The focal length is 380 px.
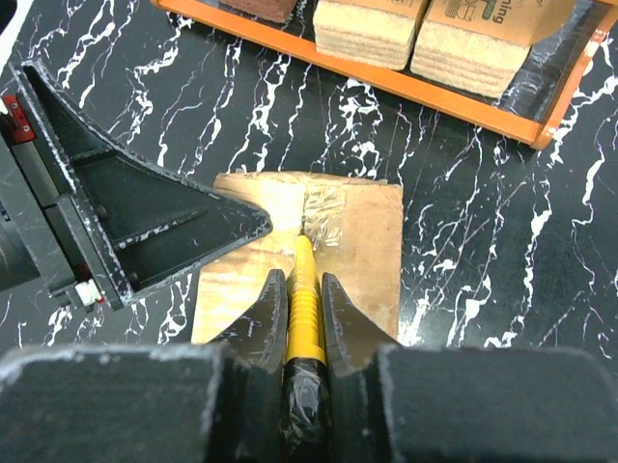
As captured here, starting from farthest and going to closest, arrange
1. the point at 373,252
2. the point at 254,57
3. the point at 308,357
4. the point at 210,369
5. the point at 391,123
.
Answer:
the point at 254,57, the point at 391,123, the point at 373,252, the point at 308,357, the point at 210,369

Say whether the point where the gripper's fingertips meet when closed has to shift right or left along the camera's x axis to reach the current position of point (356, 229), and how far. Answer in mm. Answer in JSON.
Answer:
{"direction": "right", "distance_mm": 24}

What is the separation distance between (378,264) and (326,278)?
5.7 centimetres

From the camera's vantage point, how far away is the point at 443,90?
1.274ft

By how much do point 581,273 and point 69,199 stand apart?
0.419m

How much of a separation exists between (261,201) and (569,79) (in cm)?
33.5

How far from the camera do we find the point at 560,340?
356mm

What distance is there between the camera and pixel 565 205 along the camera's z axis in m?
0.374

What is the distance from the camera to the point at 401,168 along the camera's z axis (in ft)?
1.340

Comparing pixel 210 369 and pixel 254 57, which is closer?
pixel 210 369

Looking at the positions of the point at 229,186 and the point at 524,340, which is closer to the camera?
the point at 229,186

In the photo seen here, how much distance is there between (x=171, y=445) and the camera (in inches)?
1.19

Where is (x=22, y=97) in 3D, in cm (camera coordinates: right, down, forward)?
(-12.5, -5.9, 16.0)

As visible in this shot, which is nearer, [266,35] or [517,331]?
[517,331]

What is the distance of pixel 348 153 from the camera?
42.1cm

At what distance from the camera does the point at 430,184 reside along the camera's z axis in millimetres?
400

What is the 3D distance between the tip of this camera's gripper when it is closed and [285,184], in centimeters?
6.9

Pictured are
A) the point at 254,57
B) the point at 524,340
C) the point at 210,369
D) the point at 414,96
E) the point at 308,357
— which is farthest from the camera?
the point at 254,57

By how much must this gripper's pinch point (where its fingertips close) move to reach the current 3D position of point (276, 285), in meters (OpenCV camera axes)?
(-0.011, -0.003, -0.020)

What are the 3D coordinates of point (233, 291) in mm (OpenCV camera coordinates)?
(-41, 29, 196)

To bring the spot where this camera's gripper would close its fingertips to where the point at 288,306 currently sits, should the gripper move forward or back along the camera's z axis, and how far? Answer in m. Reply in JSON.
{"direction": "back", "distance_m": 0.031}

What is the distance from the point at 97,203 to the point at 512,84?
16.37 inches

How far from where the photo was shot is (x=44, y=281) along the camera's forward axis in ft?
0.477

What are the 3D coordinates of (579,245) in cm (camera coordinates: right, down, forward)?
(26.1, 1.0, 36.6)

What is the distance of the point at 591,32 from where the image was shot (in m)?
0.347

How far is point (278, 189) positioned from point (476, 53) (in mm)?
264

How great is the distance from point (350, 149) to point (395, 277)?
0.261 m
